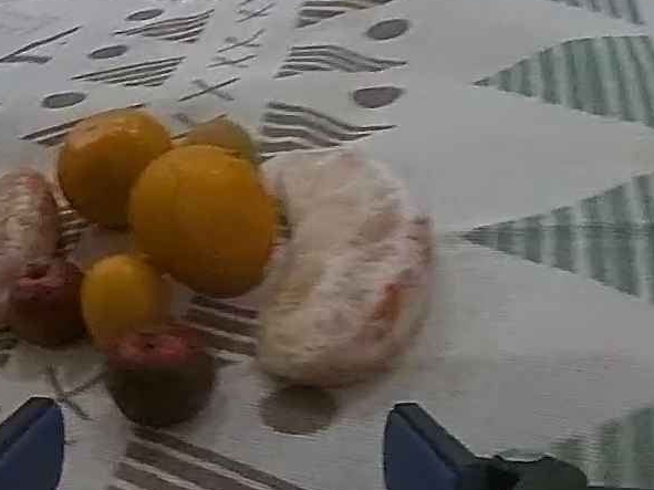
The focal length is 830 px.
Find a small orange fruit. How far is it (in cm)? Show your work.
Position in the image: (107, 149)
Edges: (78, 211), (137, 110)
Span in the image = √((137 - 78)² + (211 - 110)²) = 117 px
Real span ≈ 3.7 cm
Distance from the camera = focal length × real span / span in the image = 830 × 3.7 / 117 = 26.2 cm
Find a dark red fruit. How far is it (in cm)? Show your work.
Position in the image: (156, 374)
Edges: (114, 401), (209, 350)
Span in the image = √((209 - 114)² + (401 - 350)²) = 108 px
Real span ≈ 2.6 cm
Distance from the camera = focal length × real span / span in the image = 830 × 2.6 / 108 = 20.0 cm
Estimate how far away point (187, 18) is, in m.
0.387
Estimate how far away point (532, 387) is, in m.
0.181
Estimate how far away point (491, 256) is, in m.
0.218
